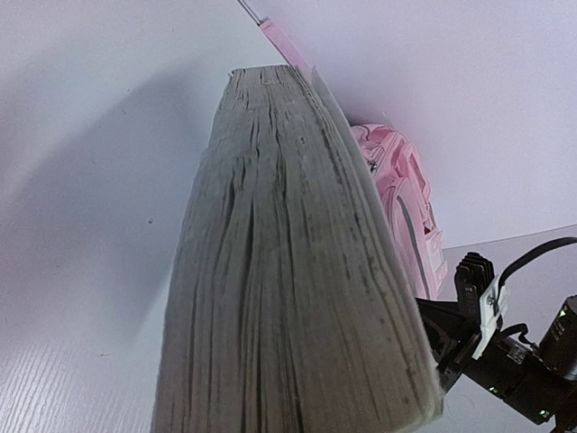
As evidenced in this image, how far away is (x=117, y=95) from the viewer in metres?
0.238

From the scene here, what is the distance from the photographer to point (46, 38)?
0.594 feet

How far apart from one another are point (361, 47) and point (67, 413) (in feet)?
2.038

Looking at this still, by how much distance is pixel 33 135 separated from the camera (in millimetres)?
174

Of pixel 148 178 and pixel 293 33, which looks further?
pixel 293 33

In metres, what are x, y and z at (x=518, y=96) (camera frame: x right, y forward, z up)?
(0.457, 0.438, 0.218)

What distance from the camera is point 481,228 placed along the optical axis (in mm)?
761

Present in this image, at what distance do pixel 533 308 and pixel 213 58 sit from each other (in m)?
0.927

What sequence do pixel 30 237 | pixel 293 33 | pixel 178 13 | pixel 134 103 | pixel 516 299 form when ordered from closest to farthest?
1. pixel 30 237
2. pixel 134 103
3. pixel 178 13
4. pixel 293 33
5. pixel 516 299

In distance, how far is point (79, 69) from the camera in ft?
0.683

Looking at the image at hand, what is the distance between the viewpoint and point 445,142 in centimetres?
58.4

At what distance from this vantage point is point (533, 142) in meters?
0.496

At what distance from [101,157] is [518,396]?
0.423m

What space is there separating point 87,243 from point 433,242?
473 mm

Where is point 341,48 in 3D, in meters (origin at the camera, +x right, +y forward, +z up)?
(0.108, 0.490, 0.290)

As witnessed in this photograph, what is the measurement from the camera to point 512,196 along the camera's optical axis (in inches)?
24.95

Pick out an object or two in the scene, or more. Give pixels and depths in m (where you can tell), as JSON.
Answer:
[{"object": "pale pink strip", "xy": [287, 41], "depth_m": 0.499}, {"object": "bag", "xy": [401, 194]}]
